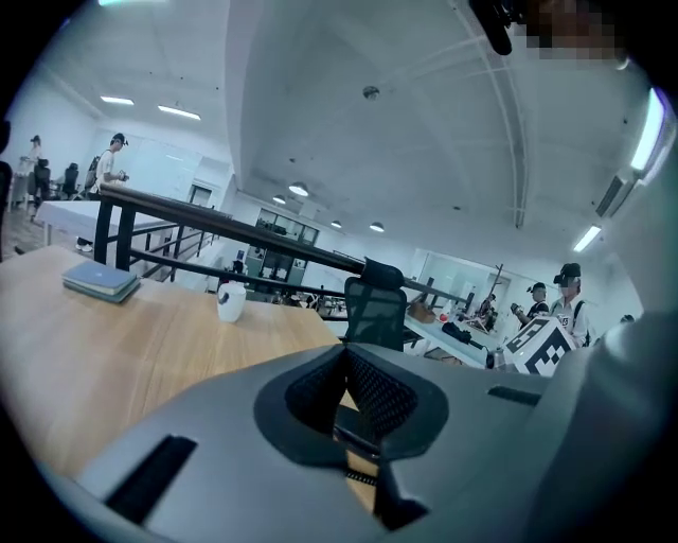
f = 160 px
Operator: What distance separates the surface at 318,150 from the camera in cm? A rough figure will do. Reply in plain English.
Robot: The camera is 333 cm from the surface at 318,150.
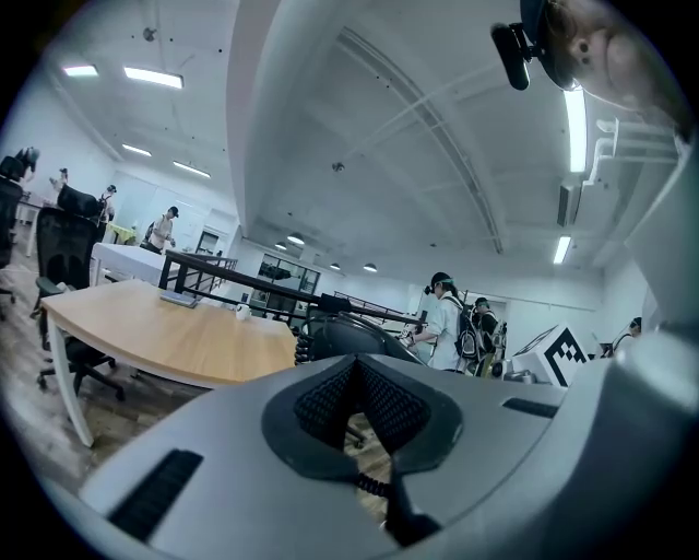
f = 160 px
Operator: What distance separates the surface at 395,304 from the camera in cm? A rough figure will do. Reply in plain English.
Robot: The camera is 612 cm from the surface at 395,304.
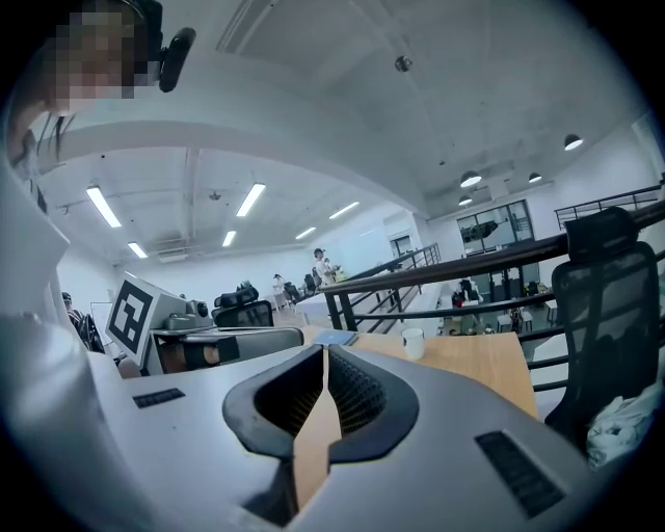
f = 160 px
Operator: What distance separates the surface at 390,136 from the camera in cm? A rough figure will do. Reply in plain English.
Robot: The camera is 229 cm from the surface at 390,136.
